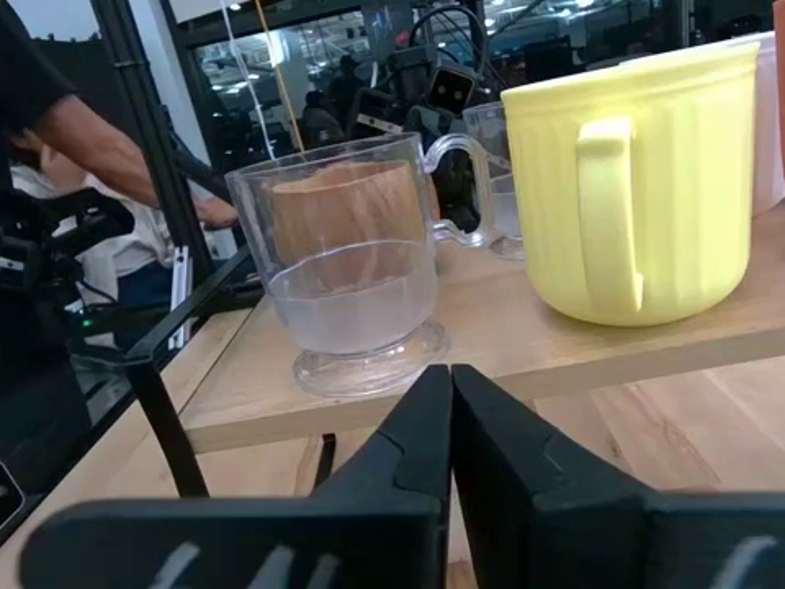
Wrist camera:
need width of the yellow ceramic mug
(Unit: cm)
8.1
